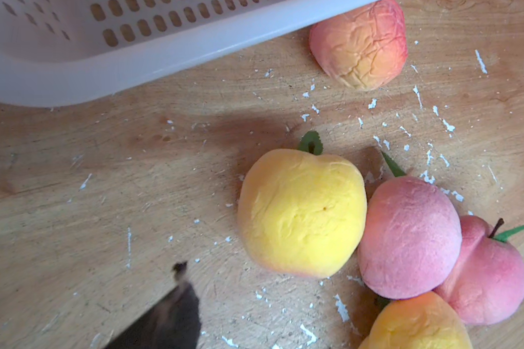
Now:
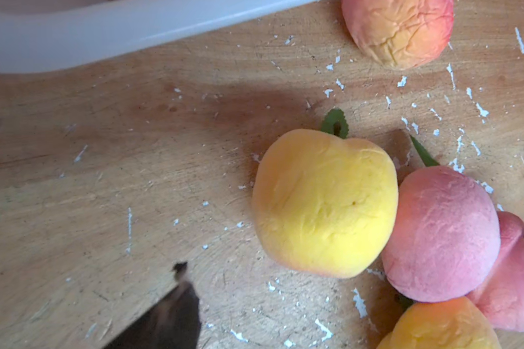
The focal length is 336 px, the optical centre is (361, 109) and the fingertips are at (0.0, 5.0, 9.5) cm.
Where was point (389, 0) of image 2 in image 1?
[347, 36]
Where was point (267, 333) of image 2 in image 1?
[256, 339]
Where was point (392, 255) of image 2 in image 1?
[366, 258]
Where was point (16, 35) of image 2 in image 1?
[40, 76]
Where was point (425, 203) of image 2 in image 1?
[392, 208]
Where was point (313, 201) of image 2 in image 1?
[289, 209]
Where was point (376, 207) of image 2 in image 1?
[345, 211]
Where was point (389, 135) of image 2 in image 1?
[362, 152]
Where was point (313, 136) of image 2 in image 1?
[288, 154]
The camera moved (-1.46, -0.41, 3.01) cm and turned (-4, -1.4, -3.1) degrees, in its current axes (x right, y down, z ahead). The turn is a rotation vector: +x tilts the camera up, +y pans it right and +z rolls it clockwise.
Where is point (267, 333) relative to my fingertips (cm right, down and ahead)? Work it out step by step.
Same point in image 1: (256, 339)
Lens distortion: small
Corrected for the turn = (256, 339) rotated by (4, 1.4, 3.1) degrees = (258, 299)
Shift in y = 299 - 333 = -34 px
Pixels from centre = 299 - 109 = 190 px
Depth = (focal length * move down - pixels from centre * move ahead) / shift = (336 * (-0.41) - 190 * 3.01) / (-34) = (-137.76 - 571.9) / (-34) = -709.66 / (-34) = 20.9 cm
Right of the camera: about -5.9 cm
Down from the camera: about 13.1 cm
Offset = (right, down, depth) - fingertips = (-5.9, 13.1, 20.9) - (0.0, 5.0, 9.5) = (-5.9, 8.1, 11.4) cm
Between the fingers? no
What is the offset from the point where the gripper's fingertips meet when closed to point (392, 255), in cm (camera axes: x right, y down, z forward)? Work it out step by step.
Same point in image 1: (366, 258)
Lens distortion: small
Corrected for the turn = (366, 258) rotated by (4, 1.4, 3.1) degrees = (367, 231)
Shift in x = 367 - 392 = -25 px
Pixels from centre = 367 - 361 = 6 px
Depth = (focal length * move right - pixels from centre * move ahead) / shift = (336 * (-1.46) - 6 * 3.01) / (-25) = (-490.56 - 18.06) / (-25) = -508.62 / (-25) = 20.3 cm
Right of the camera: about 1.8 cm
Down from the camera: about 8.3 cm
Offset = (right, down, depth) - fingertips = (1.8, 8.3, 20.3) - (0.0, 5.0, 9.5) = (1.8, 3.3, 10.8) cm
Between the fingers? no
